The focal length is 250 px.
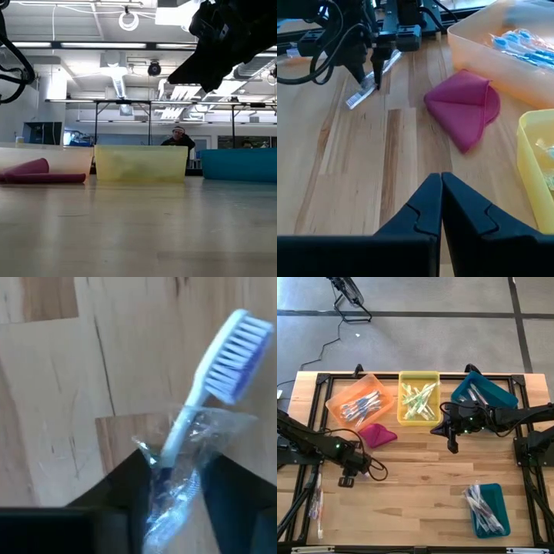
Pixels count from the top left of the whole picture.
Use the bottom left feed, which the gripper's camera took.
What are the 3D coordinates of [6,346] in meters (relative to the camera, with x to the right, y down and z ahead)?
(-0.045, -0.024, 0.087)

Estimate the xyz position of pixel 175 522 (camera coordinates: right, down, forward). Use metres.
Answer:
(0.015, 0.042, 0.097)

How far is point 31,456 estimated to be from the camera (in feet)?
0.322

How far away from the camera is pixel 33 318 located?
0.278ft

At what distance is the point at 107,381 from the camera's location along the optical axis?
9.1 centimetres

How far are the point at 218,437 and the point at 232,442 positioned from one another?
1.1 centimetres

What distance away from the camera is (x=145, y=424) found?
0.095 meters

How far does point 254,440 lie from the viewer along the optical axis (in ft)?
0.319

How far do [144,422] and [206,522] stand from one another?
2.16 inches

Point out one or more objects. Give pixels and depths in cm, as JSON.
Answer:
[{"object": "white blue-bristled plastic-wrapped toothbrush", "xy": [223, 362], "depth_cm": 7.8}]

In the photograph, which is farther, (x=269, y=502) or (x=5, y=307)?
(x=5, y=307)

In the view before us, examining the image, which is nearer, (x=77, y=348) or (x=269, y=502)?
(x=269, y=502)

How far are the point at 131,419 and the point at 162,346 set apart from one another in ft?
0.094

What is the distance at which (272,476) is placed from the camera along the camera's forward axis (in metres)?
0.102

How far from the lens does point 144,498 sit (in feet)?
0.283

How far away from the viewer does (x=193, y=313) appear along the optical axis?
0.084 metres

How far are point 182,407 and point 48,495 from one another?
0.214 feet
